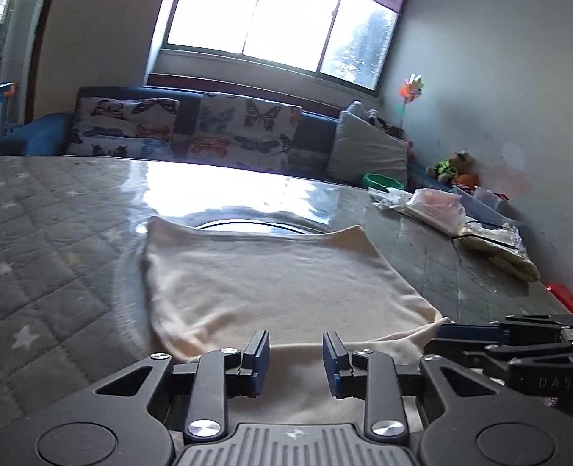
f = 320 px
In the depth comparison of the packet near (502, 252) and the grey quilted table near (41, 260), the closer one is the grey quilted table.
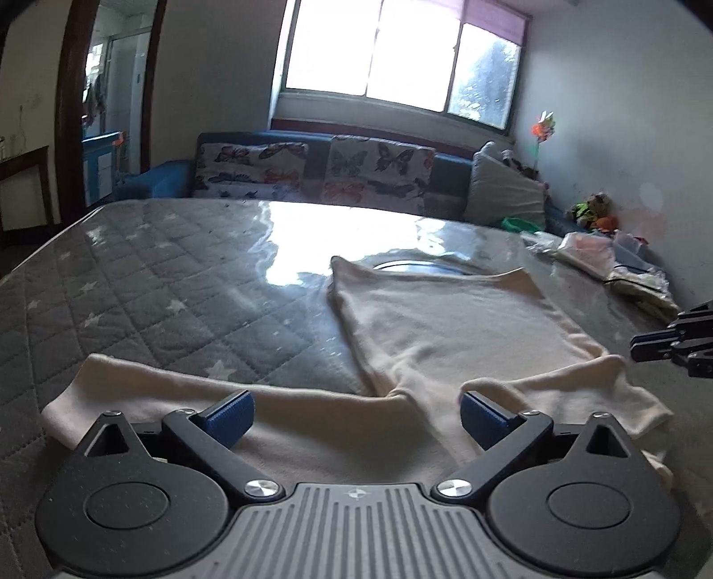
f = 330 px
In the depth comparison of the grey quilted star-print table cover near (147, 285) and the point at (612, 311), the closer one is the grey quilted star-print table cover near (147, 285).
